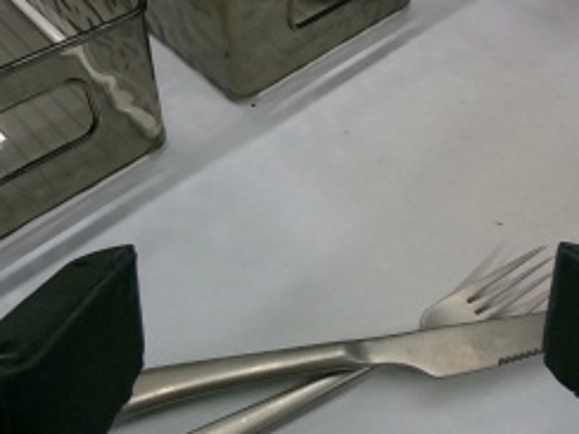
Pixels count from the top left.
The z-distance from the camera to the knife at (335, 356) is 19.2 cm.
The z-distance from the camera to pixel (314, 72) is 29.5 cm.
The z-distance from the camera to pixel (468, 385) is 19.8 cm.
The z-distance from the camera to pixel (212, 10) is 24.0 cm.
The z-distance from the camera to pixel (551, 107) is 29.1 cm.
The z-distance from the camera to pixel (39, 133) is 25.6 cm.
